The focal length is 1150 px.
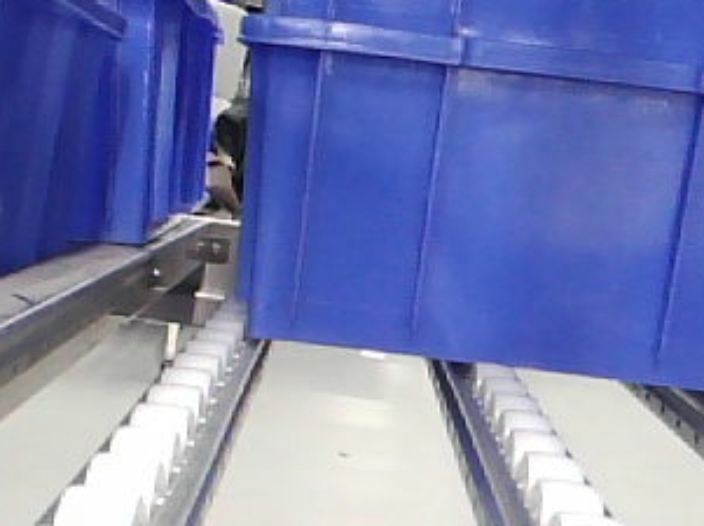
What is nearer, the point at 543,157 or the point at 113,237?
the point at 543,157

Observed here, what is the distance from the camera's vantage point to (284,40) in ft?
1.965

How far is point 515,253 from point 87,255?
0.978ft

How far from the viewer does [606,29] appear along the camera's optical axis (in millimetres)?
611

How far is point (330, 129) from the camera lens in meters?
0.613

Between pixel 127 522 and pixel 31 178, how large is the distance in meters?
0.371

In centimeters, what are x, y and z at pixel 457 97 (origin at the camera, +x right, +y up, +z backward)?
(5.4, 8.5, -60.6)

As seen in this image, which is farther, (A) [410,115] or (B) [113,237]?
(B) [113,237]

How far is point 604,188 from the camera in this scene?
615 millimetres

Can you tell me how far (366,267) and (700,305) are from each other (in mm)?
183

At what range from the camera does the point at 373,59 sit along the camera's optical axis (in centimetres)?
60.3

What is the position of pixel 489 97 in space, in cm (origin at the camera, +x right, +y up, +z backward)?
(7.1, 8.5, -60.6)

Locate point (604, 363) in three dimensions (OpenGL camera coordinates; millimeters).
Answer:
(138, -56, -634)

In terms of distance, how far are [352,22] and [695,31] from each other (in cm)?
17.8

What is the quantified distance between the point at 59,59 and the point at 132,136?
0.658 ft

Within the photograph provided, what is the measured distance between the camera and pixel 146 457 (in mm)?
407

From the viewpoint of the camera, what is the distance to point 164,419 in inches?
18.10

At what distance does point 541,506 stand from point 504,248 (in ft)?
0.707

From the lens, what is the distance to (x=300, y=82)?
609mm

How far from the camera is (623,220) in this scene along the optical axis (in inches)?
24.25
